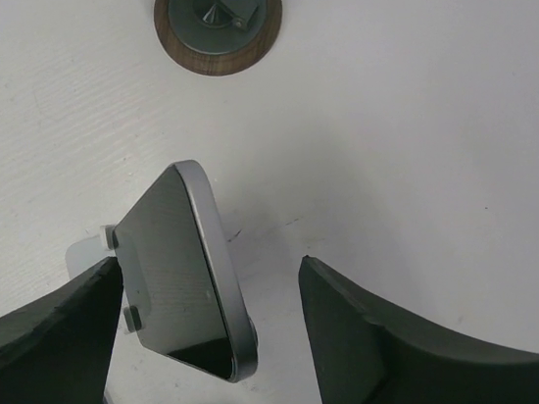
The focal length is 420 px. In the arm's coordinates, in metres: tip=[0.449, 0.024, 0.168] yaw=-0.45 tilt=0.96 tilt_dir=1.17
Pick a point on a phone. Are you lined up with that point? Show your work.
Phone: at (187, 310)
Where the gripper would land if lowered straight down: (211, 267)
Gap right in the picture ≈ -0.009 m
Gap up in the picture ≈ -0.014 m
Picture right, in the arm's axes = (cos(yaw), sin(yaw)) = (cos(-0.45), sin(-0.45)) = (0.900, -0.435)
Picture up, in the arm's axes = (-sin(yaw), cos(yaw)) = (0.435, 0.900)
Move = gap right × picture right + gap up × picture up = -0.009 × (0.900, -0.435) + (-0.014) × (0.435, 0.900) = (-0.014, -0.009) m
Goal = tip + move = (0.449, 0.024) + (-0.014, -0.009) = (0.435, 0.015) m
Length of the move = √((-0.014)² + (-0.009)²) = 0.017 m
Lined up (within 0.02 m)? 0.017 < 0.02, so yes
